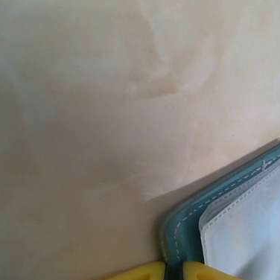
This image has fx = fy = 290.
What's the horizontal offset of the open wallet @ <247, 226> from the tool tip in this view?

Right 2.5 centimetres.

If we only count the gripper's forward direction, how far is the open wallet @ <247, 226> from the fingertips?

About 1.2 centimetres.

